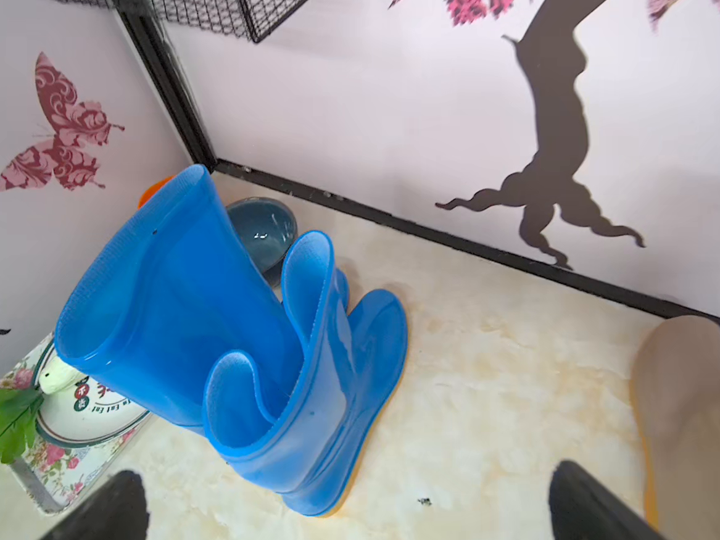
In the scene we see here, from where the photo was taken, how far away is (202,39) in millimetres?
591

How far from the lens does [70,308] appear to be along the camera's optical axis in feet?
0.822

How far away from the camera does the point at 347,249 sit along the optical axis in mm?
608

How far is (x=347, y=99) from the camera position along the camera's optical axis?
1.808ft

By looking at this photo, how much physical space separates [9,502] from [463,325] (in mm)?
550

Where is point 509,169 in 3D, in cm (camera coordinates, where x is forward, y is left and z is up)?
(51.6, -18.3, 11.7)

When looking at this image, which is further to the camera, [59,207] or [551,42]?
[59,207]

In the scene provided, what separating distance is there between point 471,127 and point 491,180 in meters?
0.074

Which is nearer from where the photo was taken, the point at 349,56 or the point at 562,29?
the point at 562,29

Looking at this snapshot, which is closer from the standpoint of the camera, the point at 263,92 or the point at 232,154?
the point at 263,92

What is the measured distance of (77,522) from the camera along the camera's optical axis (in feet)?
0.252

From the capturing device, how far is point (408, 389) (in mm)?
481

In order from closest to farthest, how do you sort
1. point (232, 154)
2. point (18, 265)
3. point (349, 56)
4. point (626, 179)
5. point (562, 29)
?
point (562, 29), point (626, 179), point (349, 56), point (18, 265), point (232, 154)

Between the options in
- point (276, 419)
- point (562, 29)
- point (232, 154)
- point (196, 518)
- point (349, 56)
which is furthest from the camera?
point (232, 154)

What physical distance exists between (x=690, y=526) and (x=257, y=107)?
66.4 cm

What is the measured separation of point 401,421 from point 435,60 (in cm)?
37.4

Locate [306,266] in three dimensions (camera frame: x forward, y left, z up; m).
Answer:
(0.261, 0.034, 0.003)

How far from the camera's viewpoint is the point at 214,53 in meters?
0.601

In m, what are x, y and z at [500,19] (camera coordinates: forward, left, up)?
(0.402, -0.136, 0.229)

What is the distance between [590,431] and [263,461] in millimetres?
368

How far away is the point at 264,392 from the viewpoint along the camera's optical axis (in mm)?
212

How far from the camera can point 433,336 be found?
0.515m

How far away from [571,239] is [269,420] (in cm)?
46.8
